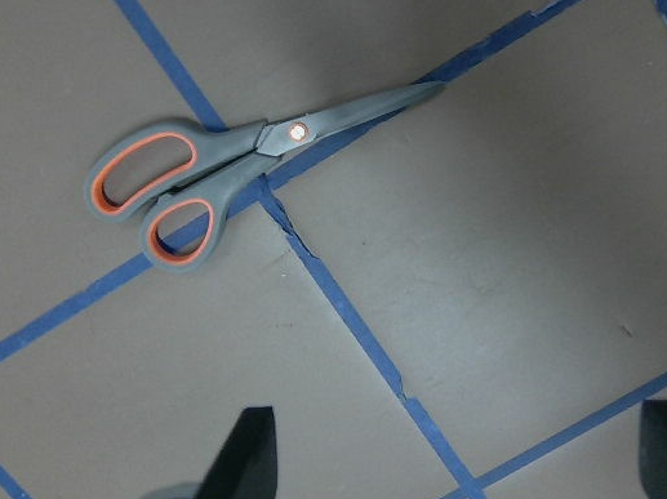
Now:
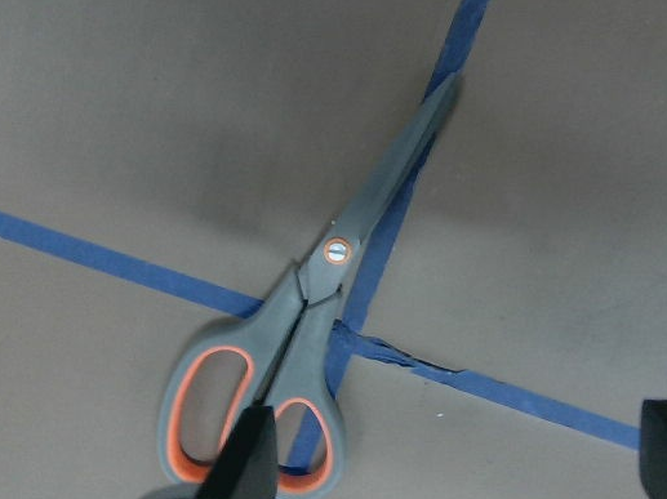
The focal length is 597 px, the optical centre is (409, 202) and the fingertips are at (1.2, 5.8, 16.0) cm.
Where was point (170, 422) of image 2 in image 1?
[109, 163]
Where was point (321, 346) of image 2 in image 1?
[244, 181]
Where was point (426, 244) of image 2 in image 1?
[352, 167]
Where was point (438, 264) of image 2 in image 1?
[350, 184]
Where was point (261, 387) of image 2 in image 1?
[187, 180]
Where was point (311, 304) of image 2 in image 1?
[257, 152]
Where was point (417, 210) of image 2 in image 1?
[361, 144]
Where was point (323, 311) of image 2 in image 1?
[262, 161]
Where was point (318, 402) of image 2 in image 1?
[216, 213]
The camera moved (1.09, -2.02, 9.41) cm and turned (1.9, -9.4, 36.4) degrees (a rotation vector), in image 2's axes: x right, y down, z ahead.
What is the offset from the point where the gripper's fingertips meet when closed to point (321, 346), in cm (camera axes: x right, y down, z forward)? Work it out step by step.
In image 1: (244, 181)
Lens distortion: small
Corrected for the turn = (244, 181) rotated by (-1.9, 9.4, -36.4) degrees = (364, 269)
Shift in y = 269 - 346 = -77 px
Pixels from centre = 269 - 202 = 67 px
Depth = (focal length × move down - pixels from centre × move ahead) / shift = (597 × (-2.02) - 67 × 9.41) / (-77) = (-1205.94 - 630.47) / (-77) = -1836.41 / (-77) = 23.8 cm
Right of the camera = (x - centre x) × depth / focal length = (321 - 409) × 23.8 / 597 = -3.5 cm
Down from the camera = (y - centre y) × depth / focal length = (346 - 202) × 23.8 / 597 = 5.7 cm
From the fingertips = (right, down, depth) - fingertips = (-3.5, 5.7, 23.8) - (1.2, 5.8, 16.0) = (-4.7, -0.1, 7.8) cm
Is that point where the fingertips would close? no
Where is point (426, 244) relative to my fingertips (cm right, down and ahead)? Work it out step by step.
In image 1: (352, 167)
Lens distortion: small
Corrected for the turn = (352, 167) rotated by (-1.9, 9.4, -36.4) degrees = (440, 196)
Shift in y = 196 - 244 = -48 px
Pixels from centre = 196 - 202 = -6 px
Depth = (focal length × move down - pixels from centre × move ahead) / shift = (597 × (-2.02) - (-6) × 9.41) / (-48) = (-1205.94 - (-56.46)) / (-48) = -1149.48 / (-48) = 23.9 cm
Right of the camera = (x - centre x) × depth / focal length = (426 - 409) × 23.9 / 597 = 0.7 cm
Down from the camera = (y - centre y) × depth / focal length = (244 - 202) × 23.9 / 597 = 1.7 cm
From the fingertips = (right, down, depth) - fingertips = (0.7, 1.7, 23.9) - (1.2, 5.8, 16.0) = (-0.5, -4.1, 7.9) cm
Is that point where the fingertips would close? no
